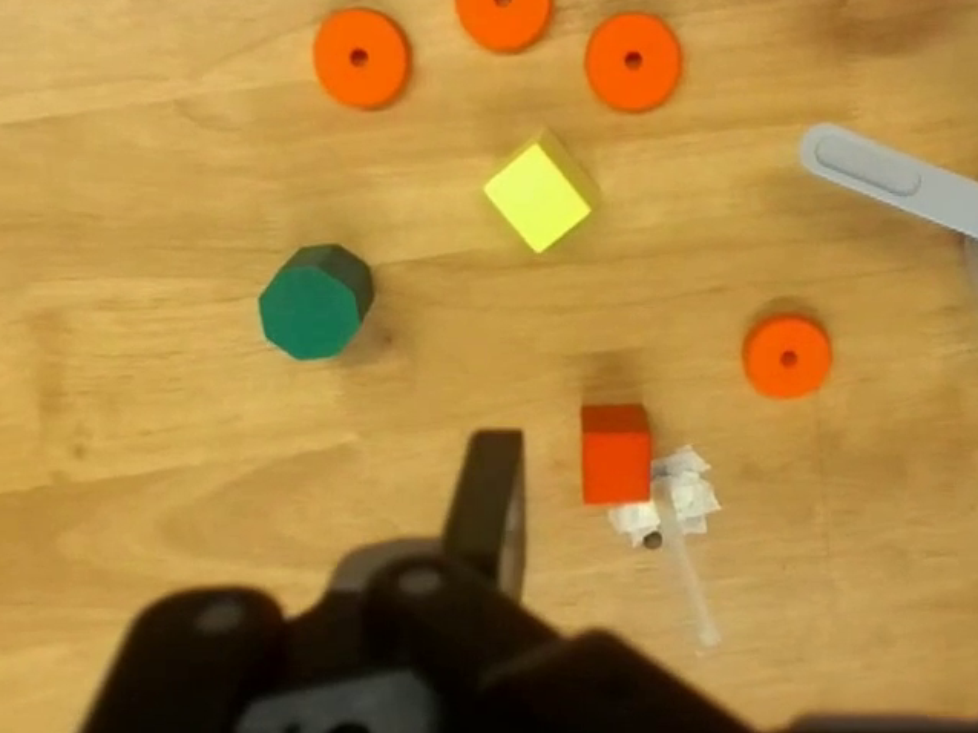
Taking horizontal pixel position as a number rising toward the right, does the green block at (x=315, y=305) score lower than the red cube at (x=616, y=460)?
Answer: Yes
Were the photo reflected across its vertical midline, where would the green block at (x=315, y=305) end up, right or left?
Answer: Right
